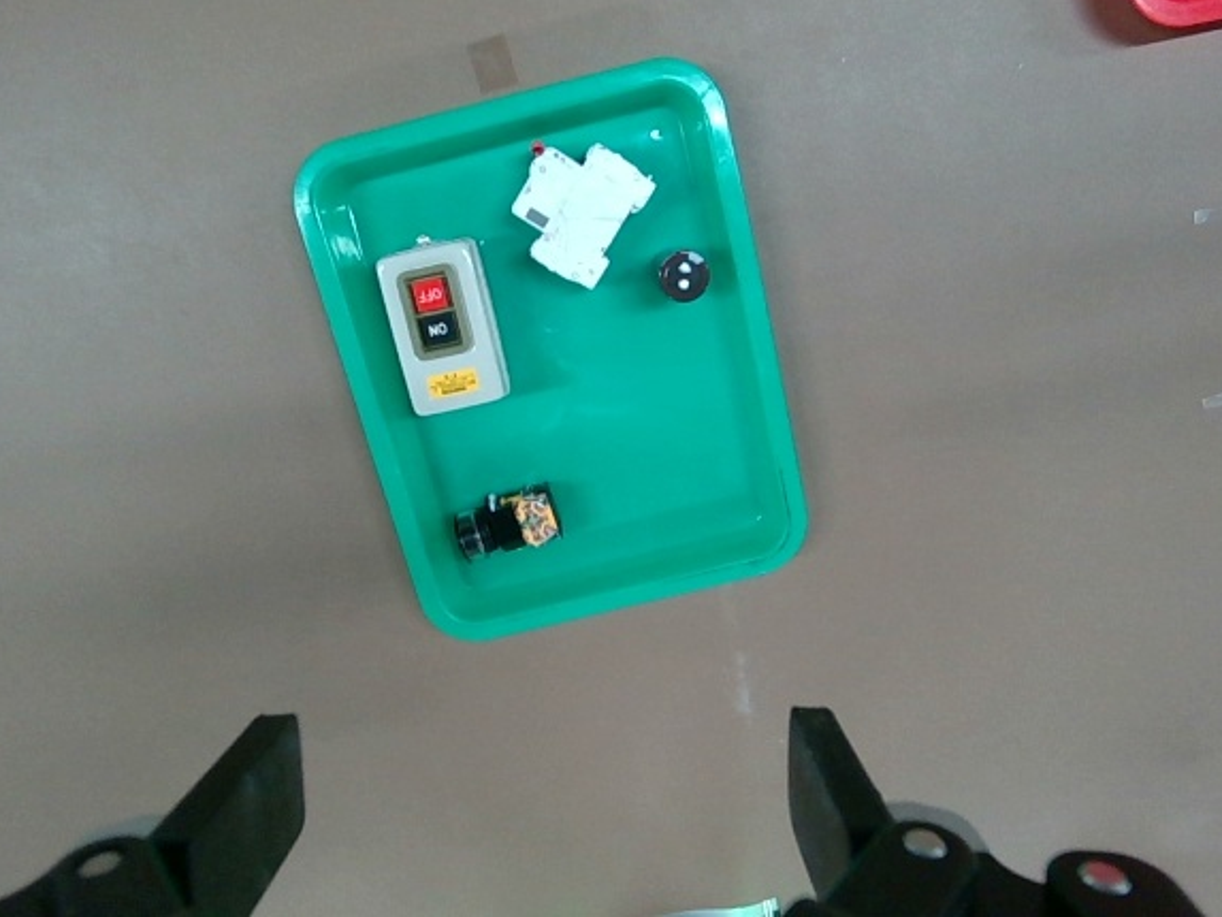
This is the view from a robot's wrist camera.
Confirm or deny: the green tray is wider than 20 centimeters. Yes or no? yes
